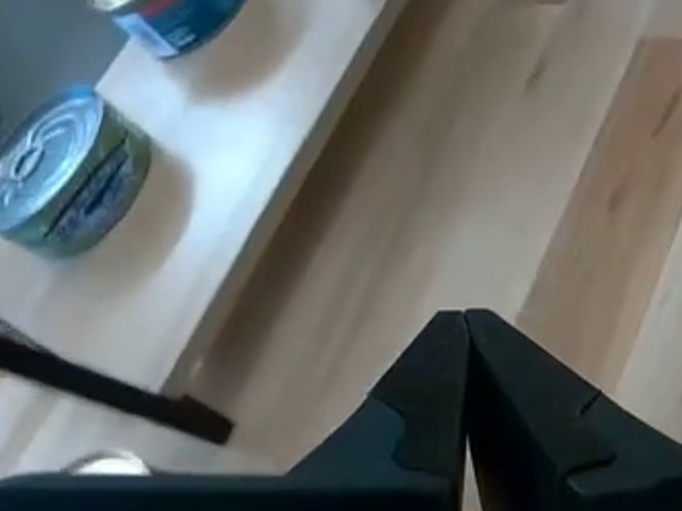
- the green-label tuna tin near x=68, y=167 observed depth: 12.3 inches
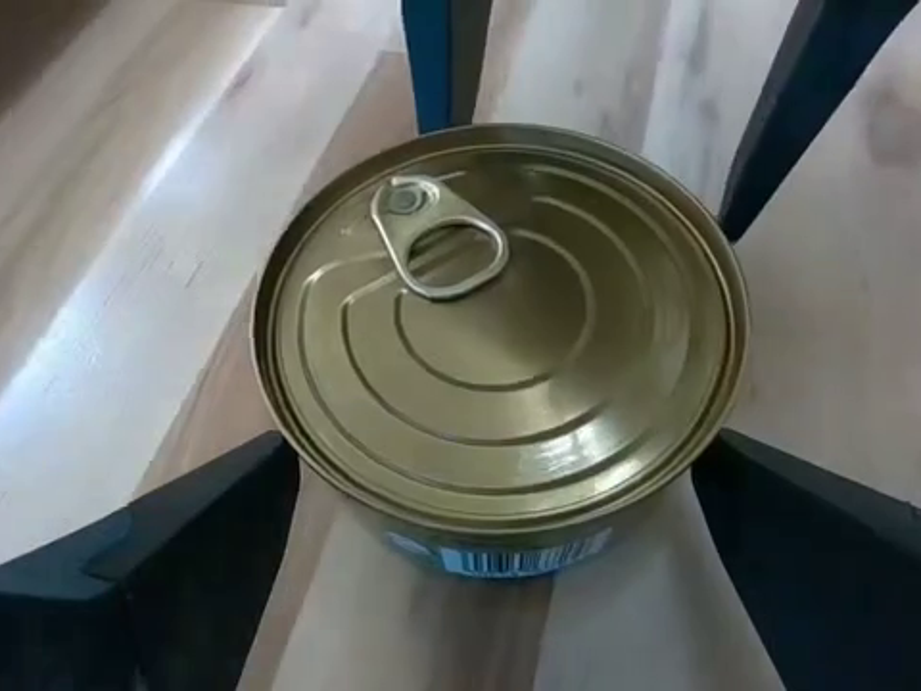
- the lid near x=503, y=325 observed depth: 3.8 inches
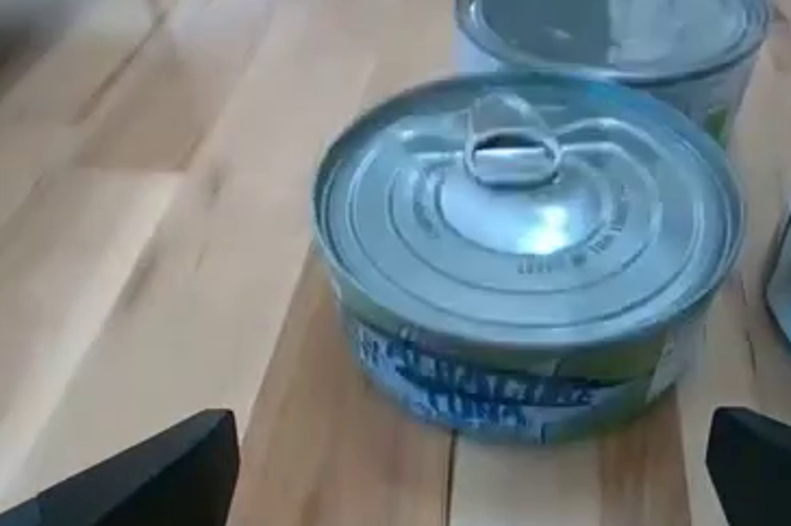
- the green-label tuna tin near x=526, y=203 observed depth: 5.3 inches
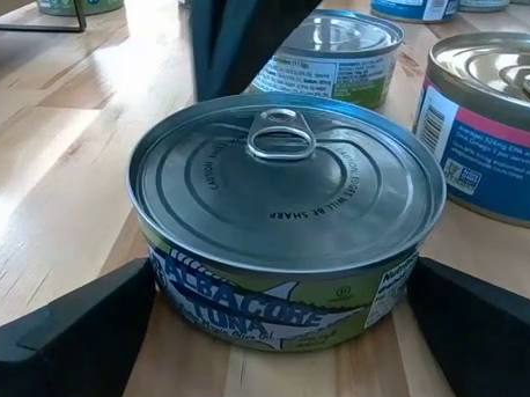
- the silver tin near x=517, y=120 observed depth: 4.4 inches
